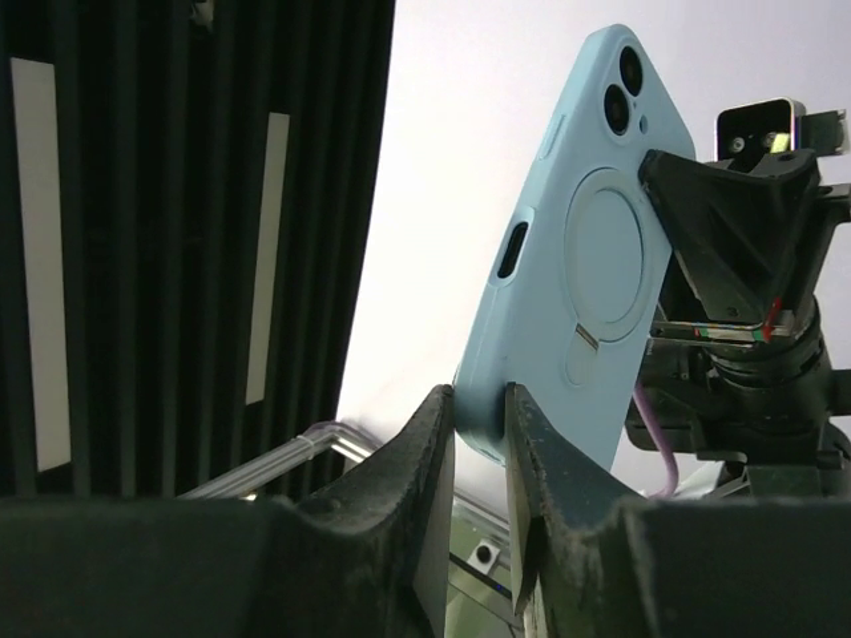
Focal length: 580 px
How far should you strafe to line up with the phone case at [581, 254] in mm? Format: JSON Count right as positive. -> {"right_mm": 31}
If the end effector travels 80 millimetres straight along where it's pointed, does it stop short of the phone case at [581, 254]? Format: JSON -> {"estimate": false}
